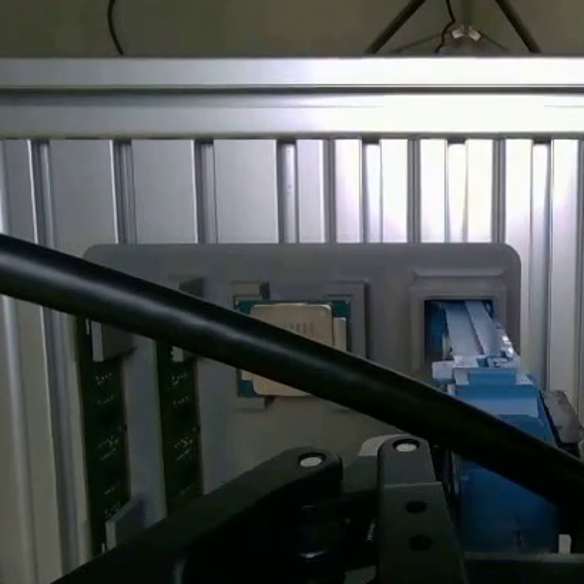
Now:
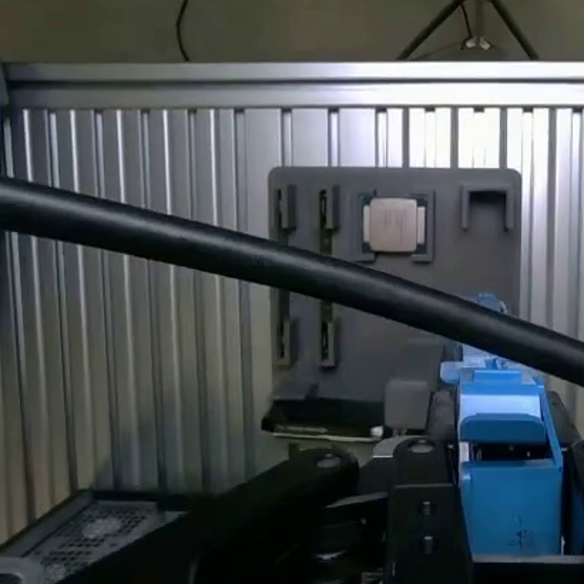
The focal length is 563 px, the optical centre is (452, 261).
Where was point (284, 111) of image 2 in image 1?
[118, 145]
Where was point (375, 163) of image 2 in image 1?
[278, 234]
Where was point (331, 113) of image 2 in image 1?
[201, 147]
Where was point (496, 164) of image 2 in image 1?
[485, 234]
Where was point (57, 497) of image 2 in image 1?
out of view
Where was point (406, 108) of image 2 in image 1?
[329, 139]
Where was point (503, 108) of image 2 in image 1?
[497, 138]
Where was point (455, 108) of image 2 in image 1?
[412, 139]
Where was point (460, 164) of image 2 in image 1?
[424, 234]
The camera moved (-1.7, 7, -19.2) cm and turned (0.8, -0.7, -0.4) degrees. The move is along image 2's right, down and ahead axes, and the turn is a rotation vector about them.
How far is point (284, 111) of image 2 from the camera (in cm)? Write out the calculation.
Same point in image 1: (118, 145)
Lens distortion: small
Without the rotation = (118, 145) rotated by (-0.8, 0.7, 0.4) degrees = (129, 152)
Shift in x = 129 - 284 = -155 px
Pixels from centre = 129 - 452 = -323 px
Depth = (focal length × move right - pixels from centre × move ahead) / shift = (563 × (-1.7) - (-323) × (-19.2)) / (-155) = (-957.1 - 6201.6) / (-155) = -7158.7 / (-155) = 46.2 cm
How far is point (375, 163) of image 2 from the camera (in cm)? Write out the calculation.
Same point in image 1: (278, 234)
Lens distortion: small
Without the rotation = (278, 234) rotated by (-0.8, 0.7, 0.4) degrees = (286, 241)
Shift in x = 286 - 375 = -89 px
Pixels from centre = 286 - 452 = -166 px
Depth = (focal length × move right - pixels from centre × move ahead) / shift = (563 × (-1.7) - (-166) × (-19.2)) / (-89) = (-957.1 - 3187.2) / (-89) = -4144.3 / (-89) = 46.6 cm
